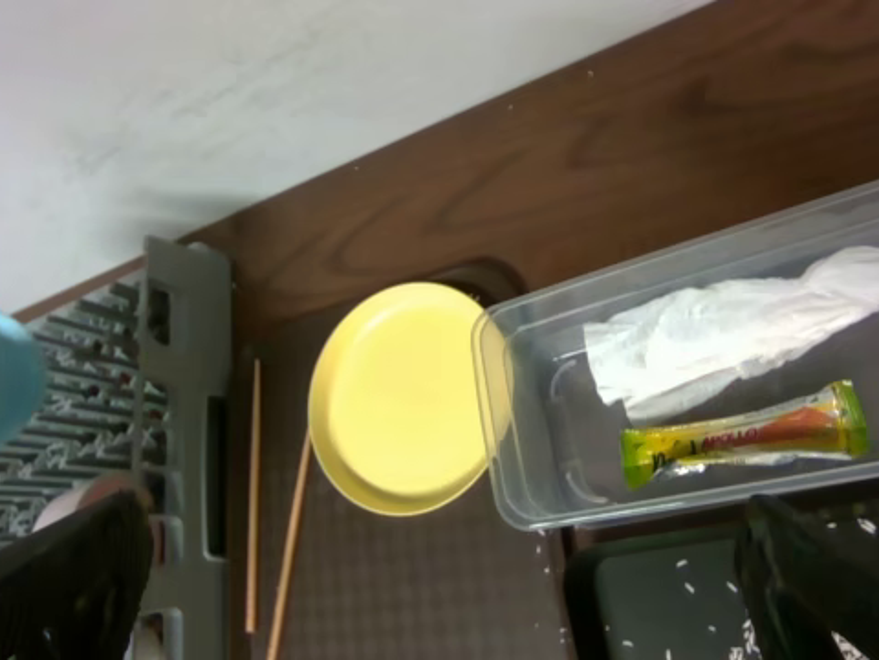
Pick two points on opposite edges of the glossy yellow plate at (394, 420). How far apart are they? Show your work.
True size ≈ 18.7 cm
Edge pixels: (392, 289), (400, 514)
Apparent size = √((400 − 392)² + (514 − 289)²) = 225 px
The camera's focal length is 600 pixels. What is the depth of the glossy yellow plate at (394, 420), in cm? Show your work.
Distance = focal length × true size / apparent size = 600 × 18.7 / 225 = 49.9 cm
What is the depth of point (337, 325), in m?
0.549
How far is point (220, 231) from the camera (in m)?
0.668
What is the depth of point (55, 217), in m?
0.632
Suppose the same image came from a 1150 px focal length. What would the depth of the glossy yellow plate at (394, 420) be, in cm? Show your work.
Distance = focal length × true size / apparent size = 1150 × 18.7 / 225 = 95.6 cm
